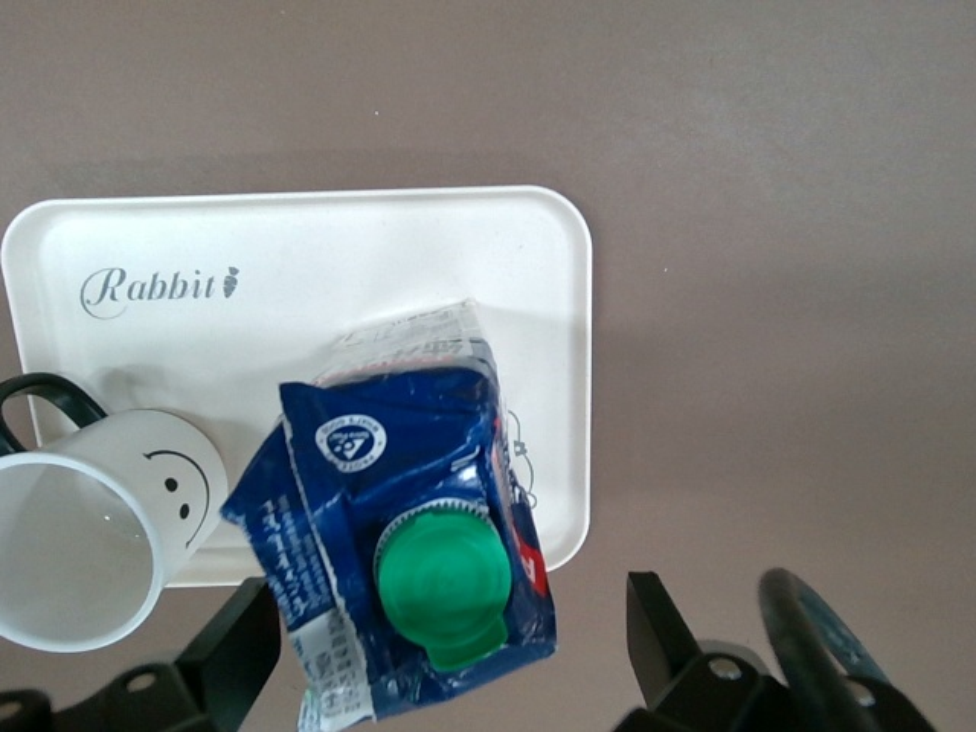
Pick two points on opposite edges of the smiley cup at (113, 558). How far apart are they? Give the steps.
Real span ~ 10.9 cm
Edges: (113, 415), (113, 641)
Span in the image = 641 - 415 = 226 px
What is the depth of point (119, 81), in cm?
29.8
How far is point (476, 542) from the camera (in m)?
0.129
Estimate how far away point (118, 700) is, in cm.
9.8
